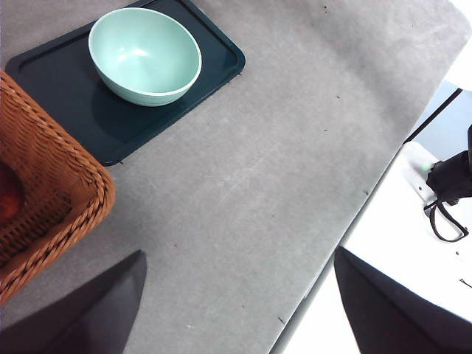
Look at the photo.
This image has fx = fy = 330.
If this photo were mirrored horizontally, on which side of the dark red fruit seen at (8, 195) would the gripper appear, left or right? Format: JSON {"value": "left"}
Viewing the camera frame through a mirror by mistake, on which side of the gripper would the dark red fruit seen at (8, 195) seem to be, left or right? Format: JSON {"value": "right"}
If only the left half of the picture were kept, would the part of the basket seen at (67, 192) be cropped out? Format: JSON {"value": "no"}
